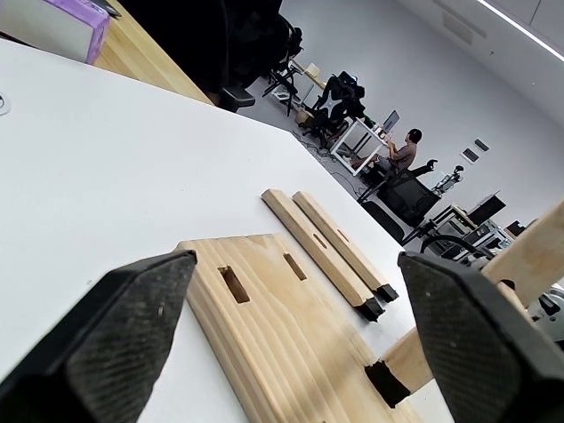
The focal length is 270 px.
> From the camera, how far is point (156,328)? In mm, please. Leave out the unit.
70
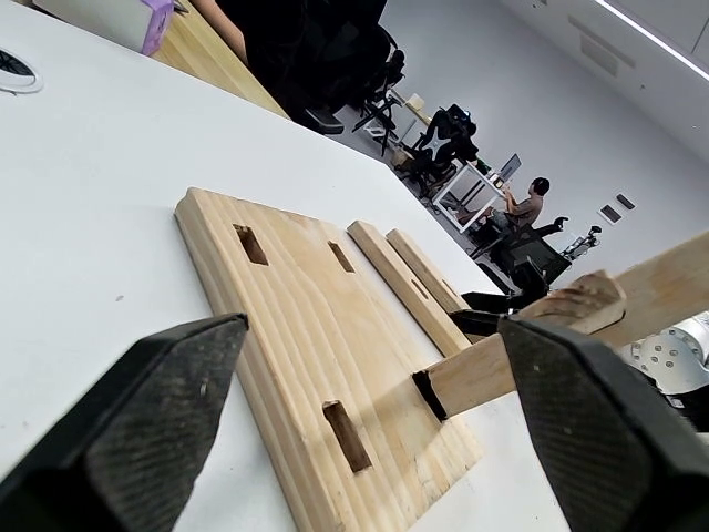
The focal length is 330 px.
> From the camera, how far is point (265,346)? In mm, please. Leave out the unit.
172
